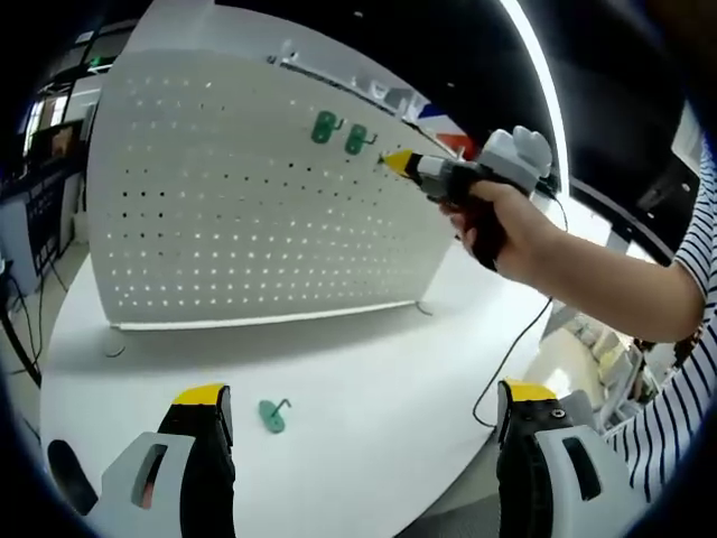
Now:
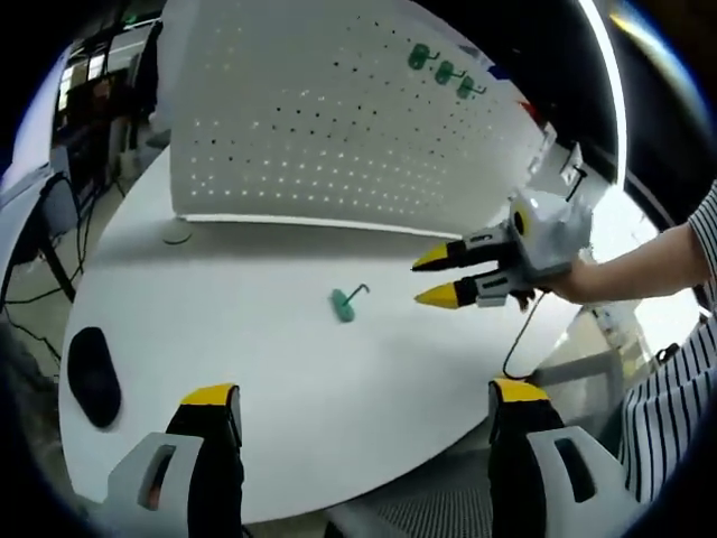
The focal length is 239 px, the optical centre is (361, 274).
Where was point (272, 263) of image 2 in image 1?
[202, 376]
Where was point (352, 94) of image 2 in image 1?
[252, 187]
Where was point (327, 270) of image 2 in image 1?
[255, 377]
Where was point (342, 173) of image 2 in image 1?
[257, 272]
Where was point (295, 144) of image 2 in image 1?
[203, 250]
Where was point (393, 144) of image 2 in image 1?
[306, 232]
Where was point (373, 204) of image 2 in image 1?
[297, 295]
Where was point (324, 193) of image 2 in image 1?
[243, 294]
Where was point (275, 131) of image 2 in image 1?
[181, 239]
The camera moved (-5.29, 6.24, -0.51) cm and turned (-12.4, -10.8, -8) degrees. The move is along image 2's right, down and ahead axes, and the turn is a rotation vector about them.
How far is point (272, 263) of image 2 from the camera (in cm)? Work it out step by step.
Match in image 1: (202, 376)
Lens distortion: too large to triangulate
Estimated depth ≈ 30.0 cm
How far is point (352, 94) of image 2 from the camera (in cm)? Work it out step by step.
Match in image 1: (252, 187)
Lens distortion: too large to triangulate
Estimated depth ≈ 24.9 cm
